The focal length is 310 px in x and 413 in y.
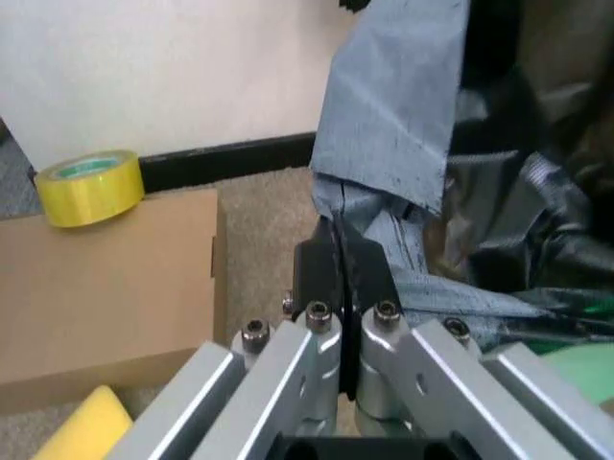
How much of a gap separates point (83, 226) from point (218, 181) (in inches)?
7.92

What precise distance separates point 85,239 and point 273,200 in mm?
263

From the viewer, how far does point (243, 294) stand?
1.412 ft

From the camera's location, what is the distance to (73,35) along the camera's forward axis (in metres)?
0.383

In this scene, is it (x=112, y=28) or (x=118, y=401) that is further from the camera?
(x=112, y=28)

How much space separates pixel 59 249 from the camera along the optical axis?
0.383 meters

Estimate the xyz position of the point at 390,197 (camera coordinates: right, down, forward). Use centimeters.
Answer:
(3.7, -1.2, 13.8)

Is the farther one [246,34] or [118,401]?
[246,34]

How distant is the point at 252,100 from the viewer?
0.474 m

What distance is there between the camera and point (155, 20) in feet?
1.280

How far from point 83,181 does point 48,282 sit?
3.80 inches

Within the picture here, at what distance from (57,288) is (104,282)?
52 mm

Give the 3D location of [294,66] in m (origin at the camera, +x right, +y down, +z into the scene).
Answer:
(-0.018, -0.183, 0.456)

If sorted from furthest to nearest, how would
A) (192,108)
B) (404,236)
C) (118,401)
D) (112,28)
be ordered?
(192,108), (112,28), (118,401), (404,236)

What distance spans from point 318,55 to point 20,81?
1.296ft

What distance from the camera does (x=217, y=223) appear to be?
41.9 centimetres

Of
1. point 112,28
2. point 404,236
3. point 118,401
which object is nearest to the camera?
point 404,236

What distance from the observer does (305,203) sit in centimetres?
51.4

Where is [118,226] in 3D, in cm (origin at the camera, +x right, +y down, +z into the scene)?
(-24.7, -0.6, 40.5)

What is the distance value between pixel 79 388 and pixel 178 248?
5.95 inches

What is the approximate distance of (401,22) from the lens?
138mm

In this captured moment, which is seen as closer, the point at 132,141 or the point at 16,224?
the point at 16,224

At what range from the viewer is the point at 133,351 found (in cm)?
32.2
